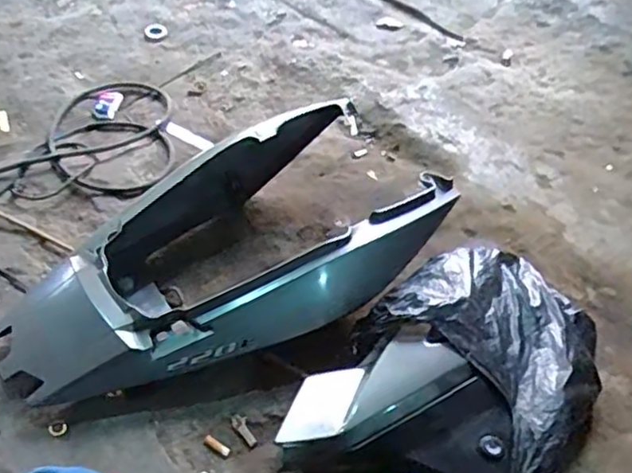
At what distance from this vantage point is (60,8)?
4.450 ft

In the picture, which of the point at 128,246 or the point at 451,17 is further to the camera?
the point at 451,17

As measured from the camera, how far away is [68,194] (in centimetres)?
96.4

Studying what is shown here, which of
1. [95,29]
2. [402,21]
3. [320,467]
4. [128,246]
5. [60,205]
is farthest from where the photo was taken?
[402,21]

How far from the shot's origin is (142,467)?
0.678 metres

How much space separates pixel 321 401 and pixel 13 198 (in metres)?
0.595

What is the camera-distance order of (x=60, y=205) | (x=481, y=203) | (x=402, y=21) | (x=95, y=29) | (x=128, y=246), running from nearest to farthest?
1. (x=128, y=246)
2. (x=60, y=205)
3. (x=481, y=203)
4. (x=95, y=29)
5. (x=402, y=21)

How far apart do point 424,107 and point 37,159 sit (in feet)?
2.287

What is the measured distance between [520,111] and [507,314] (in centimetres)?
55.6

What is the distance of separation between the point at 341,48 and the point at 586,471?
941 millimetres

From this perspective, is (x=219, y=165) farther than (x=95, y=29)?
No

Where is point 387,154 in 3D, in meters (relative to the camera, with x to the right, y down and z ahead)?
(0.124, -0.142, 1.134)

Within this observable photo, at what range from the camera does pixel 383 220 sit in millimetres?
825

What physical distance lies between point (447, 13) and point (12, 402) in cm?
124.2

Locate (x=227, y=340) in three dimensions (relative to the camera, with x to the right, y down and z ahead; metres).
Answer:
(-0.109, 0.129, 0.739)

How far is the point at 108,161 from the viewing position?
3.427ft

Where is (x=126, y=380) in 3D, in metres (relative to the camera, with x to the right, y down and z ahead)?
(-0.229, 0.173, 0.706)

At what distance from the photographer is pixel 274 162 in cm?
97.5

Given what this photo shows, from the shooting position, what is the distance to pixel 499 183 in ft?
3.601

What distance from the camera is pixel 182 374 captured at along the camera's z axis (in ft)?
2.372

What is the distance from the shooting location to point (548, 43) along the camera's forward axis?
1417mm

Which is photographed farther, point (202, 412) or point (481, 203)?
point (481, 203)

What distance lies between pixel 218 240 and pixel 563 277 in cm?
53.4
